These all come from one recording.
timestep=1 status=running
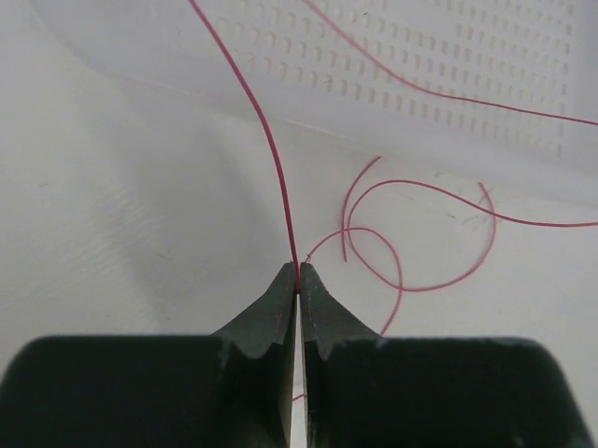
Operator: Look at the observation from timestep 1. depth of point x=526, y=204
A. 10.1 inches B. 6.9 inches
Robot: A
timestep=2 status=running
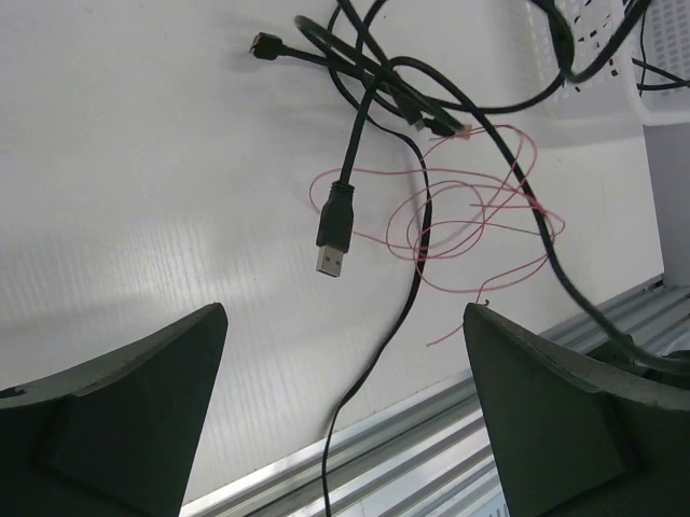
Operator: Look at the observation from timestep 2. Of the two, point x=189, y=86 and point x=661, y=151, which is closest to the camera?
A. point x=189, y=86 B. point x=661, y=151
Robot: A
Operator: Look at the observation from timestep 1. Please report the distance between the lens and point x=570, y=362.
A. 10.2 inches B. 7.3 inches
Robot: A
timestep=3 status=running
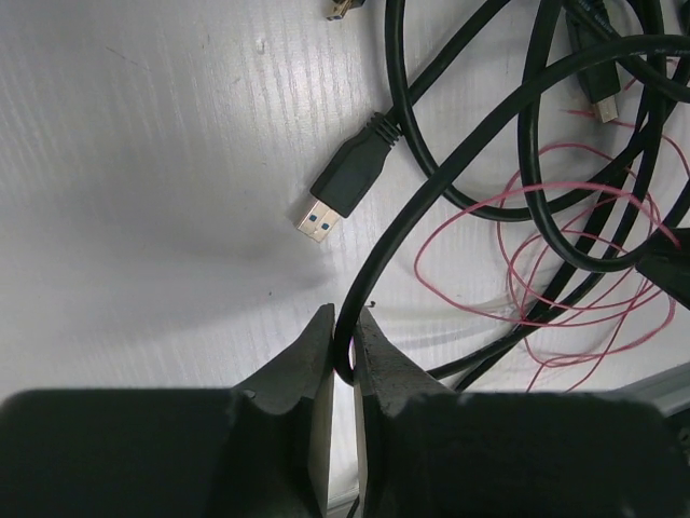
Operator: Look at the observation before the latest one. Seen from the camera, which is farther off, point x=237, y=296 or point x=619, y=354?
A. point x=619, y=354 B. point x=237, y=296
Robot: A
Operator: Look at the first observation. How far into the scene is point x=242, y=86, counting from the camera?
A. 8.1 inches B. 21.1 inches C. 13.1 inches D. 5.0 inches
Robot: A
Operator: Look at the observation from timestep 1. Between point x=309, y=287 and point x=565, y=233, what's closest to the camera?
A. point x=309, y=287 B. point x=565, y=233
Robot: A
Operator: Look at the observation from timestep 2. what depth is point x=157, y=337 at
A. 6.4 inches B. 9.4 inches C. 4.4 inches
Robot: C
